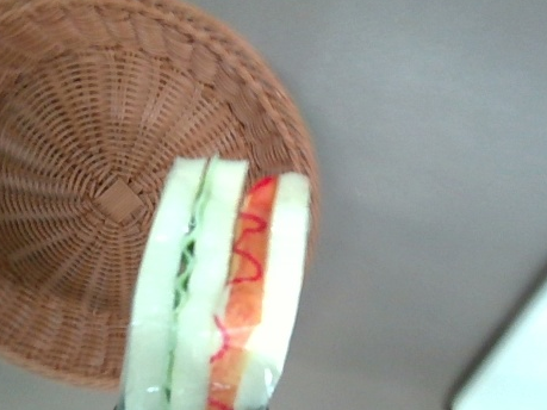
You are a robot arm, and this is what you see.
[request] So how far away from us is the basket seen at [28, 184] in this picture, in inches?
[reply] ~13.3 in
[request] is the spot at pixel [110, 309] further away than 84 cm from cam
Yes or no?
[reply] no
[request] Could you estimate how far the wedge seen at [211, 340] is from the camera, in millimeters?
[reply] ~124 mm
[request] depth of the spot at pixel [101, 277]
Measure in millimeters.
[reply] ~365 mm
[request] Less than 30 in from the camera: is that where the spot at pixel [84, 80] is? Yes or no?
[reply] yes
